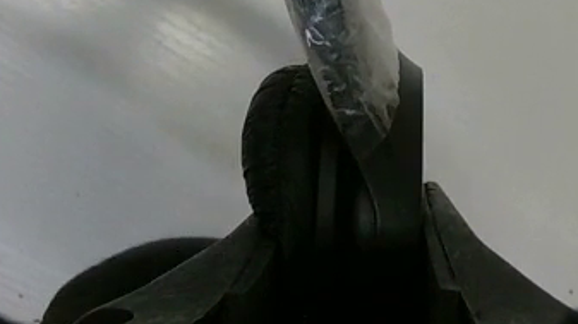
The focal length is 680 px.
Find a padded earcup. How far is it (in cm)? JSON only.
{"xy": [287, 119], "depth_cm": 11.4}
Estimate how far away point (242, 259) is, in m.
0.097
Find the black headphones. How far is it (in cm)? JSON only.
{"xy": [335, 196], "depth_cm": 11.3}
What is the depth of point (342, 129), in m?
0.111
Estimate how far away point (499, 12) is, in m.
0.360
